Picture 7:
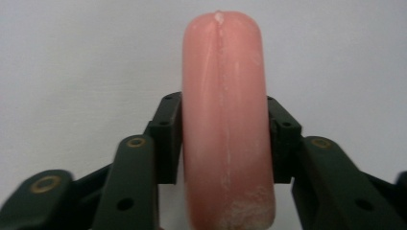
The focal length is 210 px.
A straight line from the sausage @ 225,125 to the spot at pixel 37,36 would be 12.7 centimeters long.
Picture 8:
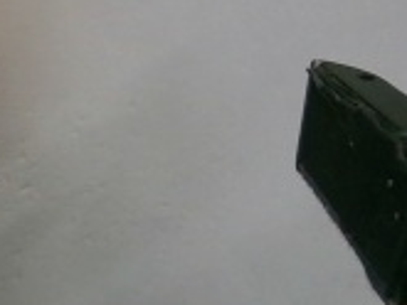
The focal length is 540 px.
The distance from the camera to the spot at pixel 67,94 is 15.7 centimeters.
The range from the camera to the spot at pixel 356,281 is 16.2 centimeters.
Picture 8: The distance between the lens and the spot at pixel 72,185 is 14.7 centimeters.
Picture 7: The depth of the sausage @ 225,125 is 7.3 centimeters.
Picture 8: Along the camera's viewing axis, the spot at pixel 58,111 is 15.4 centimeters out.
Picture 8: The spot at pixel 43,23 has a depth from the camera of 16.3 centimeters.
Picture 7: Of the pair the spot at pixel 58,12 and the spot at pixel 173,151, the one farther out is the spot at pixel 58,12.
